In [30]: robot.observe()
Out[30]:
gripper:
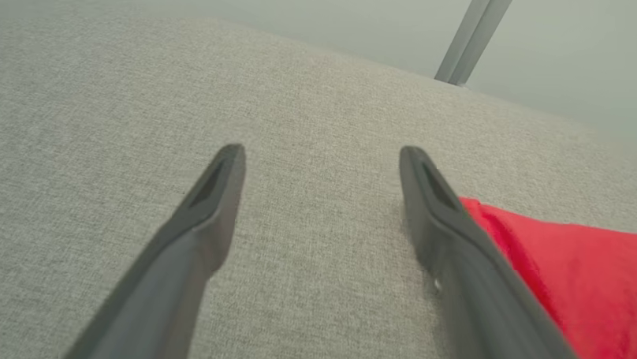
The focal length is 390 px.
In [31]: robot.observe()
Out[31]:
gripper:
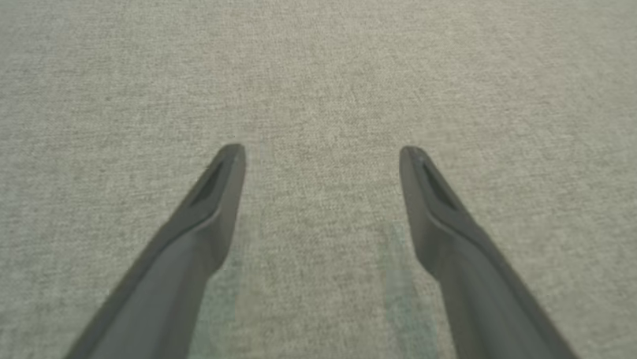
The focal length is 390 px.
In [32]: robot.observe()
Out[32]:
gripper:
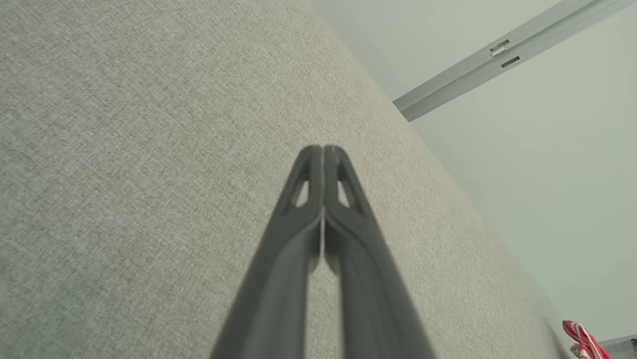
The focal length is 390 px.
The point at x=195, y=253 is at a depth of 18.5 cm.
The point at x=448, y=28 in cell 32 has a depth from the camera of 69.3 cm.
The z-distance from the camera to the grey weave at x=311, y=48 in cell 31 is 18.2 cm.
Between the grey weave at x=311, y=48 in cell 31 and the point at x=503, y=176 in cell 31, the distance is 10.3 cm.
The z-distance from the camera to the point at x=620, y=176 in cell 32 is 84.0 cm.
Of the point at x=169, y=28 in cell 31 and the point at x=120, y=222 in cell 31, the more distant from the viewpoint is the point at x=169, y=28 in cell 31.
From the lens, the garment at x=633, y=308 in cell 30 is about 21.3 cm away.
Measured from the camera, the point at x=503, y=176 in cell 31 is 14.1 cm away.
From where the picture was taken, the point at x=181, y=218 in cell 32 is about 18.5 cm away.
